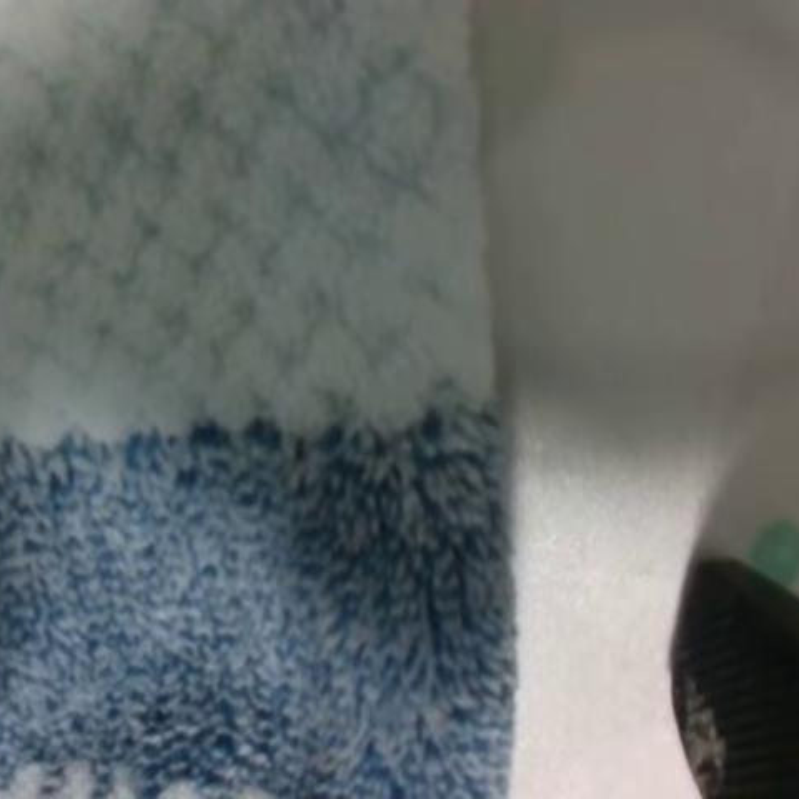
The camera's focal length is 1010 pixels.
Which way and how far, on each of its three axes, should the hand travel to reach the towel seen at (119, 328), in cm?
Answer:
Left: 2.1 cm, up: 4.1 cm, forward: 0.2 cm
